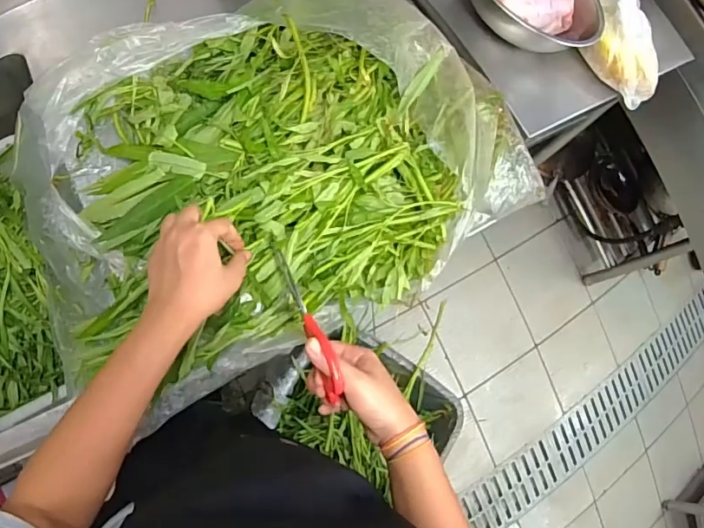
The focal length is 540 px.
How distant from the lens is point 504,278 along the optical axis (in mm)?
1633

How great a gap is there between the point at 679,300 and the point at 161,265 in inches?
80.40

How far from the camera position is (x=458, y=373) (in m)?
1.51

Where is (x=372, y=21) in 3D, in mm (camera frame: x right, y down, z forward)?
(34, -282, 582)

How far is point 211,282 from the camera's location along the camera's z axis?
45.0 cm

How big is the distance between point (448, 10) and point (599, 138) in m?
1.12

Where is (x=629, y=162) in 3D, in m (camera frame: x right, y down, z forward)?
(0.972, -0.344, 1.644)

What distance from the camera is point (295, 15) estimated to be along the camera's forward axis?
581 mm

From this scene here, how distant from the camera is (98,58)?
0.54 meters

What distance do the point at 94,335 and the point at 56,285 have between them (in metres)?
0.10

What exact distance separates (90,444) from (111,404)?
37mm

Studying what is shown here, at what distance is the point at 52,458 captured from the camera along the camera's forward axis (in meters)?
0.35

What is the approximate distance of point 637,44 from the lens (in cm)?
69.0

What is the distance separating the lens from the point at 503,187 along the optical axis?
2.134 feet

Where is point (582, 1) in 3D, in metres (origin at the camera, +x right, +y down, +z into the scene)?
(0.369, -0.390, 0.689)

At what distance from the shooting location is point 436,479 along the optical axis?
0.43 m
